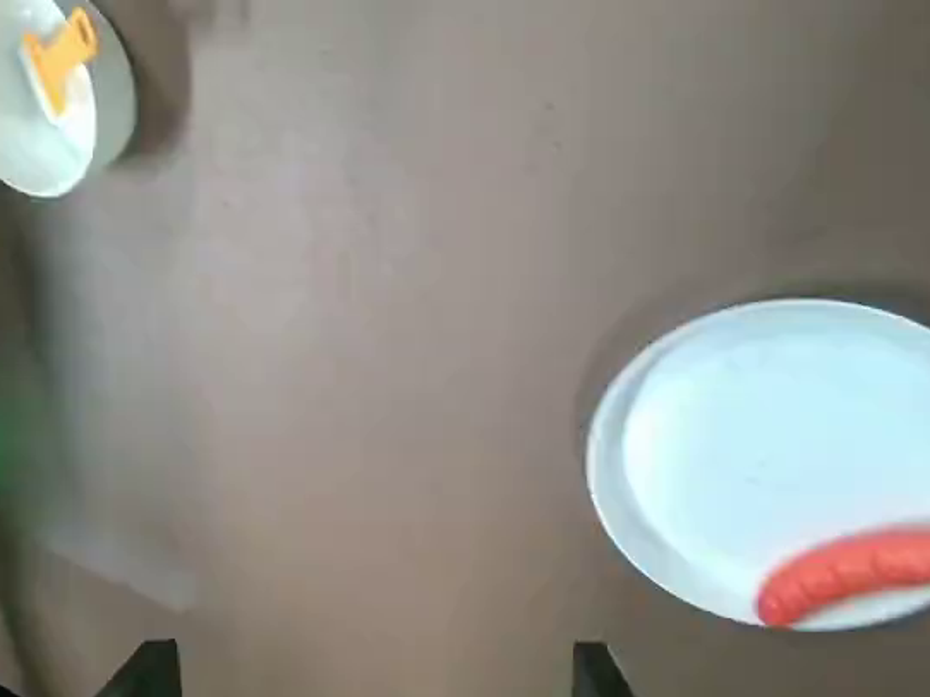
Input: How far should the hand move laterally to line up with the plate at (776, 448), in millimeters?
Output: 185 millimeters to the right
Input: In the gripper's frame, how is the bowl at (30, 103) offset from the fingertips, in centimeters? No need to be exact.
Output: 23 centimeters to the left, 22 centimeters up, 28 centimeters forward
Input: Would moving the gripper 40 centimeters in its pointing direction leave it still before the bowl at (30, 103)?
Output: No
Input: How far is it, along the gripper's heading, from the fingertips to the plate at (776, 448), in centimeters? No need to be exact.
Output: ~17 centimeters
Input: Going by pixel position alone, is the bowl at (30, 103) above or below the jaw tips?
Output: Above
